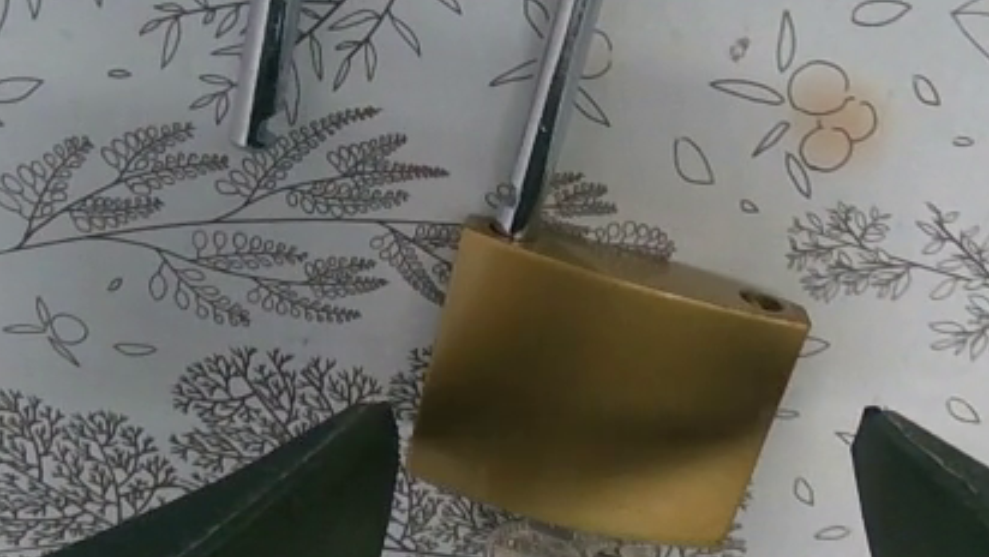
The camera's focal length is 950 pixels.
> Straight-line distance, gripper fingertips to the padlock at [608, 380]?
Roughly 0.9 centimetres.
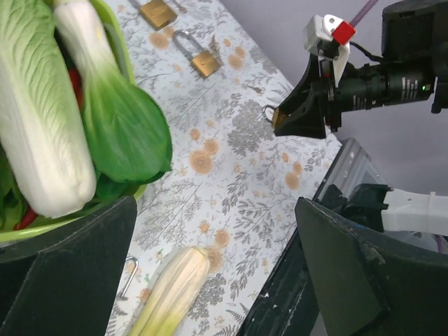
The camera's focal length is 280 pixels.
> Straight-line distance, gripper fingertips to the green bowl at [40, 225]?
Roughly 23.9 centimetres.
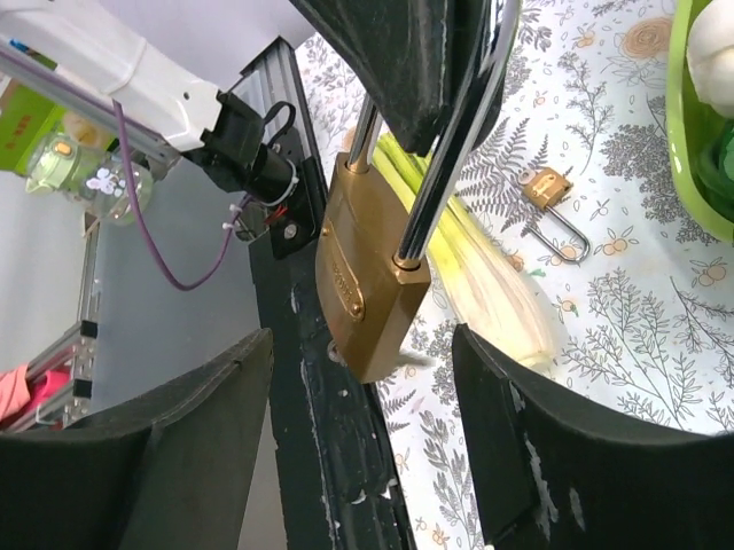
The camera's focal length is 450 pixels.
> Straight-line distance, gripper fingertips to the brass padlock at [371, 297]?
Roughly 3.6 centimetres.
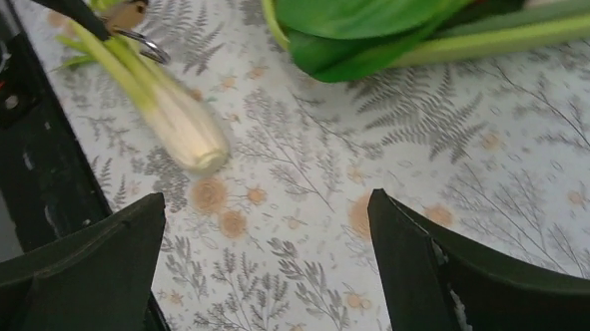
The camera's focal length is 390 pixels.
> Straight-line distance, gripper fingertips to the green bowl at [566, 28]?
Roughly 26.5 centimetres.
